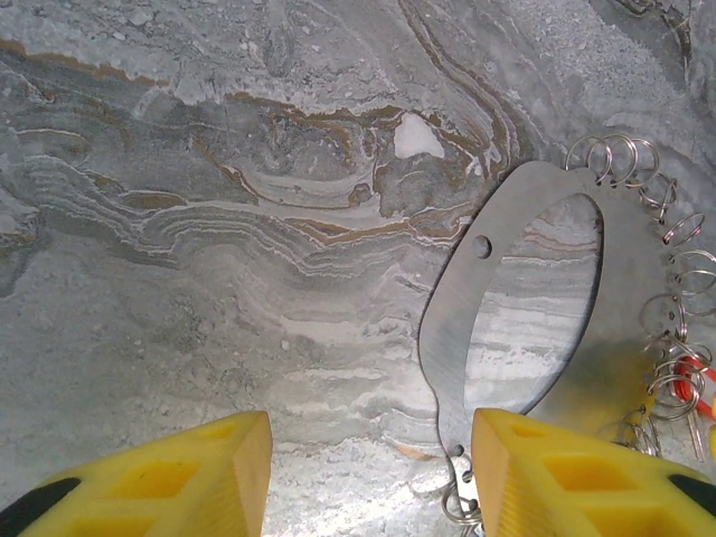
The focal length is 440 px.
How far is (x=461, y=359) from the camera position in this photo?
16.1 cm

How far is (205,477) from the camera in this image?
0.214ft

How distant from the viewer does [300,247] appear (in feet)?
0.46

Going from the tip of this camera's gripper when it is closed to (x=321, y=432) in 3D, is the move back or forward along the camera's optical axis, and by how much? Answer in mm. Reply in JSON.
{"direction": "forward", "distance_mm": 44}

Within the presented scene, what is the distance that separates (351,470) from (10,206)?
12.1cm

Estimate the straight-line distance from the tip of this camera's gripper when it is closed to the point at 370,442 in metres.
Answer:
0.06

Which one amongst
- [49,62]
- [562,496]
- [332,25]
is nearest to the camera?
[562,496]

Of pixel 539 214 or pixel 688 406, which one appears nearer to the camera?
pixel 539 214

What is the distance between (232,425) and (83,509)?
2.8 centimetres

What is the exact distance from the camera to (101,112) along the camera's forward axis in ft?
0.40

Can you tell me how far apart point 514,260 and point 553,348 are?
40mm

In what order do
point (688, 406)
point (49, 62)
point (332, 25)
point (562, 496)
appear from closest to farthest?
point (562, 496)
point (49, 62)
point (332, 25)
point (688, 406)

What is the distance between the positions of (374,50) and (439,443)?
0.472 ft

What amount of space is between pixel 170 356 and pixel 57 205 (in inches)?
1.97

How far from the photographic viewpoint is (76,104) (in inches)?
4.73

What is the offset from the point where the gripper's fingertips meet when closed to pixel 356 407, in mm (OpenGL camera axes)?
(-4, -10, -50)

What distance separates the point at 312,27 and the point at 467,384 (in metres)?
0.14

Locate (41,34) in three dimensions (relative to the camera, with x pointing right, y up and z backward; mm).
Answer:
(-88, 64, -119)

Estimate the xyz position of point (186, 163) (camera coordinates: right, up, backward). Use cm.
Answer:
(-5.3, 3.1, -13.0)

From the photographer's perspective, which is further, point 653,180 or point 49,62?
point 653,180

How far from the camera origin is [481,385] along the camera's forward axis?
163 mm

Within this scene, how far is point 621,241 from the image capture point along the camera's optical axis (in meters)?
0.20

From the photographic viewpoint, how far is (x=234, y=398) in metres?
0.13

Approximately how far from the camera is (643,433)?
19.6 centimetres

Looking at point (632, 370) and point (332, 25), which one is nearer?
point (332, 25)

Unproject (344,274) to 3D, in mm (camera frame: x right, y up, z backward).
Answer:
(-6, -2, -146)

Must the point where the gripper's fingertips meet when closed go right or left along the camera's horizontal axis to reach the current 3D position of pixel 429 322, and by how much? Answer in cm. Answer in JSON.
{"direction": "right", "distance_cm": 2.2}
